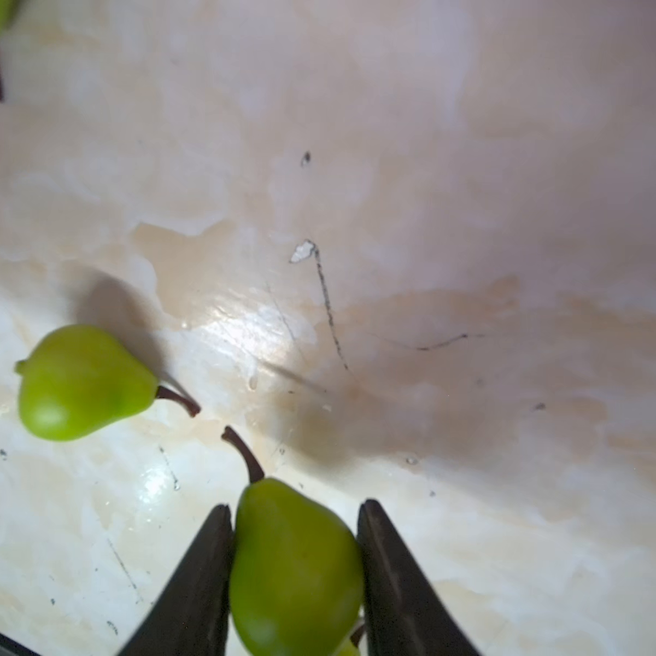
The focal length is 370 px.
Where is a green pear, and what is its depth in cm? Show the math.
Pixel: (86, 386)
Edges: (92, 326), (111, 422)
Size in the image = √((111 - 92)² + (422 - 326)²) = 98 px
Actual size ≈ 2.6 cm
Distance = focal length · actual size / size in the image = 370 · 2.6 / 98 = 9.8 cm
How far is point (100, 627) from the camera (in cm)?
16.9
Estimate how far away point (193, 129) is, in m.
0.092
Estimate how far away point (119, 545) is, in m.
0.148
